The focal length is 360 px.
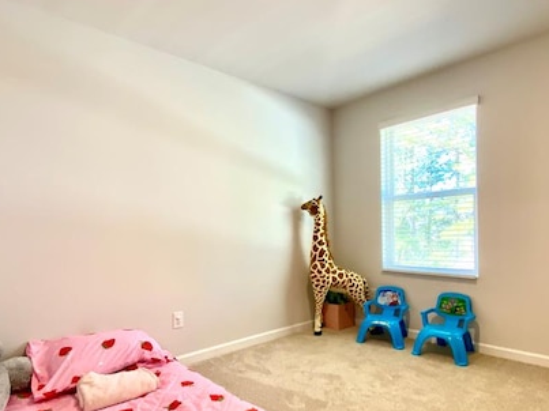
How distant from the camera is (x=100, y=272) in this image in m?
2.29

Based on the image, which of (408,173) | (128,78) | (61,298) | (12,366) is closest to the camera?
(12,366)

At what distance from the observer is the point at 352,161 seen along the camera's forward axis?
150 inches

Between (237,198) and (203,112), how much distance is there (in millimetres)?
718

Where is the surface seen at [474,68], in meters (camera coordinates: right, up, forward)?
(1.58, 1.06, 2.96)

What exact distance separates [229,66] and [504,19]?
1906 millimetres

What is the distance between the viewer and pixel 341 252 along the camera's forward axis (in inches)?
152

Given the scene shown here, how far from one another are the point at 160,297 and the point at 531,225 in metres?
2.72

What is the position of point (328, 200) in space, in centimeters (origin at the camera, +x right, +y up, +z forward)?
(59, 3, 393)

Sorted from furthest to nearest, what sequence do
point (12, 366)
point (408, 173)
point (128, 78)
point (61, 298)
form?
point (408, 173) > point (128, 78) > point (61, 298) > point (12, 366)

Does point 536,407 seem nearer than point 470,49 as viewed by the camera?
Yes

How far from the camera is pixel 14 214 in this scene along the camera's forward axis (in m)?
2.04

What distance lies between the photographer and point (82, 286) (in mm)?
2217

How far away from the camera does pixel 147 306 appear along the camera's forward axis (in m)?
2.47

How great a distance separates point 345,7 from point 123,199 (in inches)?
71.9

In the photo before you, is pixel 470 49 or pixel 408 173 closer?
pixel 470 49

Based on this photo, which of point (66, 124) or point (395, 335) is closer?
point (66, 124)

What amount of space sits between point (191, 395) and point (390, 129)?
9.38 ft

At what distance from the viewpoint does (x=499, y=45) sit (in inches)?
109

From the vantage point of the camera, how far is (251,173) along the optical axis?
3.18m

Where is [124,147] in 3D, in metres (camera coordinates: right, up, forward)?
(-0.99, 0.37, 2.47)

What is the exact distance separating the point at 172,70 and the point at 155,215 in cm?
108

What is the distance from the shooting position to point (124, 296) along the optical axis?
2.38m
